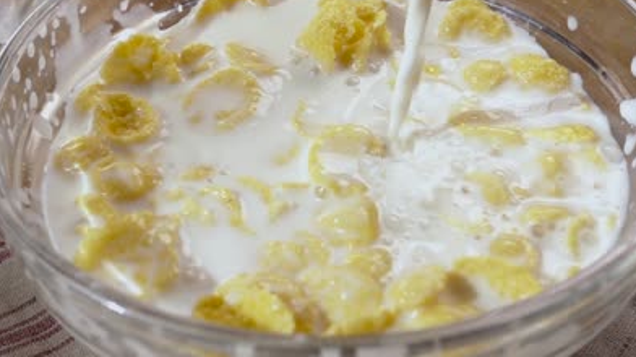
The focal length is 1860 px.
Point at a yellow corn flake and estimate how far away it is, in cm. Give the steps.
Location: (135, 247)
Opposite edges: (80, 240), (177, 252)
Apparent size = sqrt((177 - 80)^2 + (252 - 240)^2) = 98 px
Actual size ≈ 2.5 cm
Distance = focal length * actual size / apparent size = 1860 * 2.5 / 98 = 47.4 cm
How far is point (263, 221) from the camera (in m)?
0.486
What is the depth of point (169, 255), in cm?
47.2
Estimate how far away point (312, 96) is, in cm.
53.7
